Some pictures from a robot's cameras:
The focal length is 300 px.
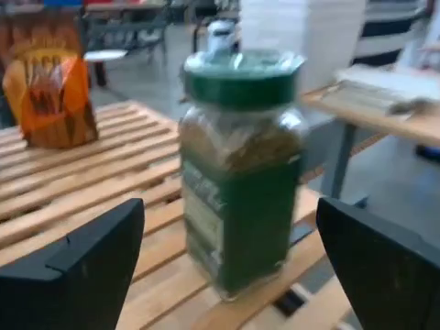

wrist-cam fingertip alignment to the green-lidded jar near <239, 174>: right: 0.2 cm; up: 1.5 cm
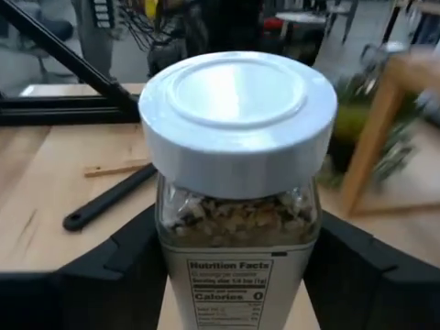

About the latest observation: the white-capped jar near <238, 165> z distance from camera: 5.8 cm
